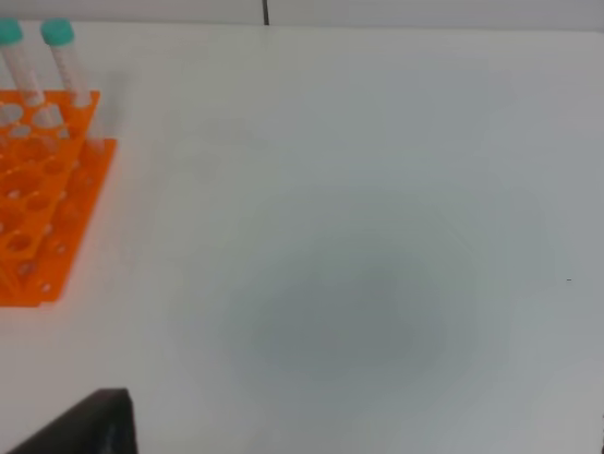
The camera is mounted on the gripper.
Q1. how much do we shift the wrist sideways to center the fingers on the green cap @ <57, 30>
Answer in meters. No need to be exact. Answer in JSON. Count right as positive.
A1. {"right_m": -0.19}

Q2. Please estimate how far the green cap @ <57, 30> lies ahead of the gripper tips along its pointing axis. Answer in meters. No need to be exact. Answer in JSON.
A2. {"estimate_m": 0.38}

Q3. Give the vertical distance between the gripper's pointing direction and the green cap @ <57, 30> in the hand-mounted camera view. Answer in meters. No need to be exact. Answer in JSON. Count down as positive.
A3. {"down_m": -0.04}

